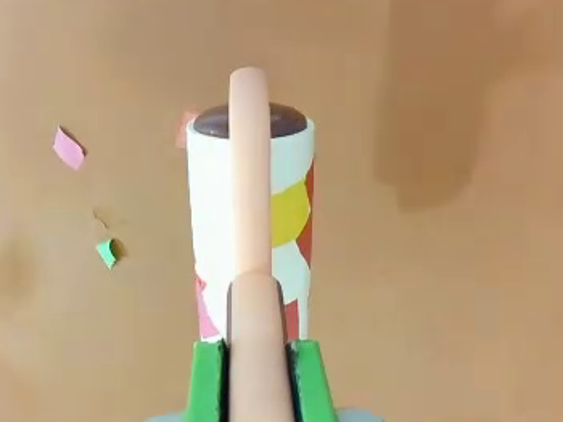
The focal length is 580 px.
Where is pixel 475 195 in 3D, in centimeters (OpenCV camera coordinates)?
(10.5, -0.9, 30.6)

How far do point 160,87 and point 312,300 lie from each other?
0.18 meters

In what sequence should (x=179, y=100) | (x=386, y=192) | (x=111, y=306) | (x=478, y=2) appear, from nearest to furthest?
(x=478, y=2), (x=386, y=192), (x=179, y=100), (x=111, y=306)

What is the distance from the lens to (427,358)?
34.1cm

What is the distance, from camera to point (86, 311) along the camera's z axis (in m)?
0.49

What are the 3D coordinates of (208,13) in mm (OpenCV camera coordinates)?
(-47, -129, 366)

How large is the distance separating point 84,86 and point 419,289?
11.55 inches

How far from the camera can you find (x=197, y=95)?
38.4 centimetres

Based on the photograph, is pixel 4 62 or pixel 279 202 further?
pixel 4 62

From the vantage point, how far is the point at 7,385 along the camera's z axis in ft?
1.95

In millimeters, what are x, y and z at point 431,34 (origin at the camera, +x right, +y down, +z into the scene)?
(81, -95, 299)

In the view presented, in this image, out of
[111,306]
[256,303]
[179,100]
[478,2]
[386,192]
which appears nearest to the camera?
[256,303]

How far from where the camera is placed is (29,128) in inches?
18.84

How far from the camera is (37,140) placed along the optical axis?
47.5cm

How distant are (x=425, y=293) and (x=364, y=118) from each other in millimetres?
108

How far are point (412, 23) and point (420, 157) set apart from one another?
7.4 cm

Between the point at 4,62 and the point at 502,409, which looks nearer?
the point at 502,409

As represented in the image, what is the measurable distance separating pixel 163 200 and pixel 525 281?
0.25 meters

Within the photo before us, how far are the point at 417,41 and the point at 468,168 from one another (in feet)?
0.24

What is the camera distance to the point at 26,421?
59.0cm

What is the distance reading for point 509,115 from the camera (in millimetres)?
288

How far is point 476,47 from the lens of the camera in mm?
288

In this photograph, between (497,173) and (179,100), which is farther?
(179,100)
